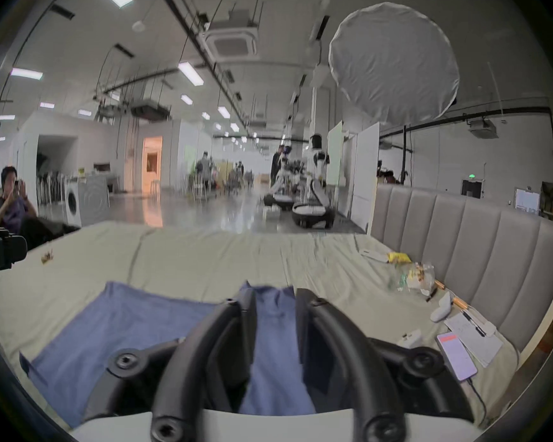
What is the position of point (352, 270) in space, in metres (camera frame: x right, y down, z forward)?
(0.303, 0.199, 0.665)

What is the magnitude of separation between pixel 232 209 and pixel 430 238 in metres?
4.028

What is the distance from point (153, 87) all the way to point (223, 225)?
6.727m

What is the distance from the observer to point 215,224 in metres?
3.093

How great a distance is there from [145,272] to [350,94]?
1.504 metres

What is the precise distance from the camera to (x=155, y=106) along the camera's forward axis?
4.789 meters

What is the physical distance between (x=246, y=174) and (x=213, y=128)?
8.617 feet

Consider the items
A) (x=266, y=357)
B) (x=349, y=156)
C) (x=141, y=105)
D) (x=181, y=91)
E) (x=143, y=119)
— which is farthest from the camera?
(x=181, y=91)

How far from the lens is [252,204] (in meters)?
4.896

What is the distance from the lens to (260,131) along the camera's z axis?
23.313 ft

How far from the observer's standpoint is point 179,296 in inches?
17.41

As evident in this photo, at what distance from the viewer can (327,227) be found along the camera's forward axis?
2.950 meters

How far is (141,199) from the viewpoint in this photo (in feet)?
15.918

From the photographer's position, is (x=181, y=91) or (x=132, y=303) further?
(x=181, y=91)

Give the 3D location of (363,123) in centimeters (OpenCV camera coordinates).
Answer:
(341.1, -378.2, 583.1)

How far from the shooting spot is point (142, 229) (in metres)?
0.922

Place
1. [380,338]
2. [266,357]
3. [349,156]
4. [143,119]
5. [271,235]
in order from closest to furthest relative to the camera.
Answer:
[266,357] → [380,338] → [271,235] → [349,156] → [143,119]

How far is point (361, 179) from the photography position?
9.698ft

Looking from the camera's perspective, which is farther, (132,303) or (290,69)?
(290,69)

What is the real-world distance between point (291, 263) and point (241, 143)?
7.251 m

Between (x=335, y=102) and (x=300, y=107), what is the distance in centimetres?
167.5

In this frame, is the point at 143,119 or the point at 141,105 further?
the point at 143,119

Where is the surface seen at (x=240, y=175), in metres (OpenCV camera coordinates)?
(-1.416, -1.746, 6.768)
